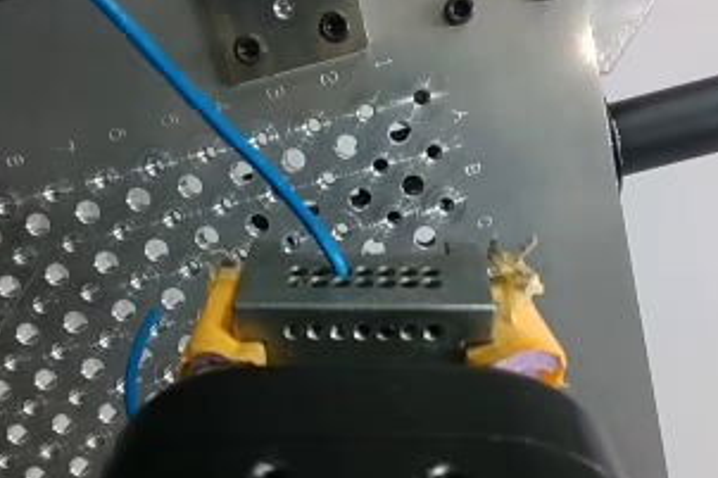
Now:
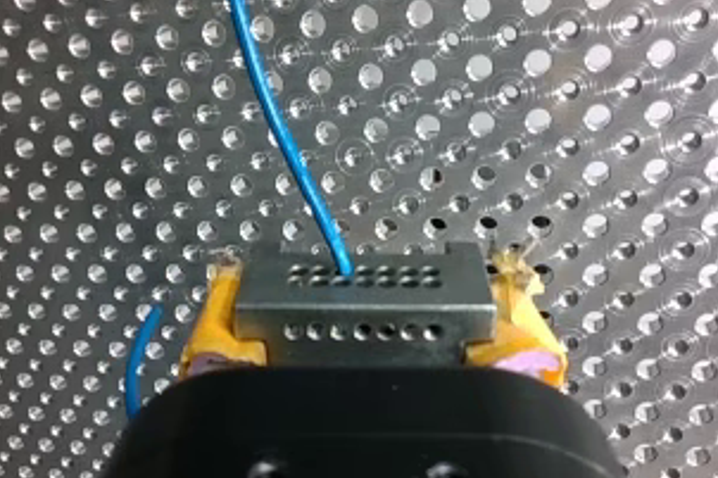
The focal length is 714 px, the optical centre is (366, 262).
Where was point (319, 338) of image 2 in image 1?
moved
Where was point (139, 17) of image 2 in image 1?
out of view
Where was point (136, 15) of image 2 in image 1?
out of view
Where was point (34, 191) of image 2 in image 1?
out of view
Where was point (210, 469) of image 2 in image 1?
on the gripper
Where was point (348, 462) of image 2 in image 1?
on the gripper
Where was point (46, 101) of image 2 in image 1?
out of view
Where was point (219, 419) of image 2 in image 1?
on the gripper
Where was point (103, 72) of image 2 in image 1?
out of view
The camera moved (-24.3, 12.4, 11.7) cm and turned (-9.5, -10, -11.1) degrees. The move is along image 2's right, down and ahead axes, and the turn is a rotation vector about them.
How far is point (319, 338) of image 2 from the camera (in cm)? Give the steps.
Match in image 1: it moved, so can't triangulate
Depth by eye: about 13.0 cm
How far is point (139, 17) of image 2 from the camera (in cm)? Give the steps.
Match in image 1: out of view, so can't triangulate
Depth by eye: about 29.8 cm
